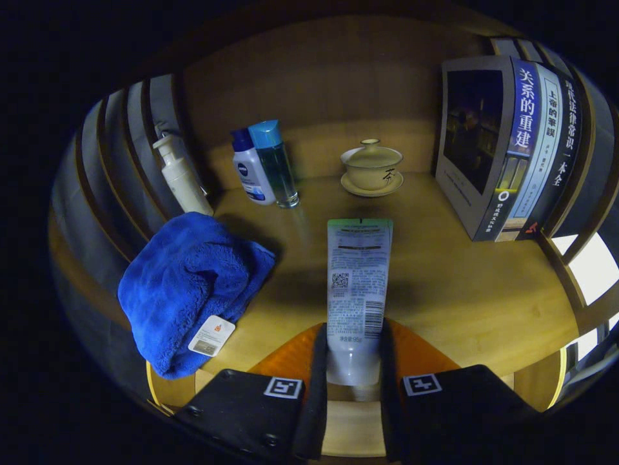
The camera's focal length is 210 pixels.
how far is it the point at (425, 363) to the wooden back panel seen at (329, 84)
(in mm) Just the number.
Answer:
375
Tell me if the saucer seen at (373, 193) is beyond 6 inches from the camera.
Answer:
Yep.
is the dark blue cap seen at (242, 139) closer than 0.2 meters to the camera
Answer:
Nope.
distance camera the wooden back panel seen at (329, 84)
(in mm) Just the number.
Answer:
245
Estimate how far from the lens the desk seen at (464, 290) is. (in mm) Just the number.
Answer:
154
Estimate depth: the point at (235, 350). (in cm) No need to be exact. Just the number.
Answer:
17
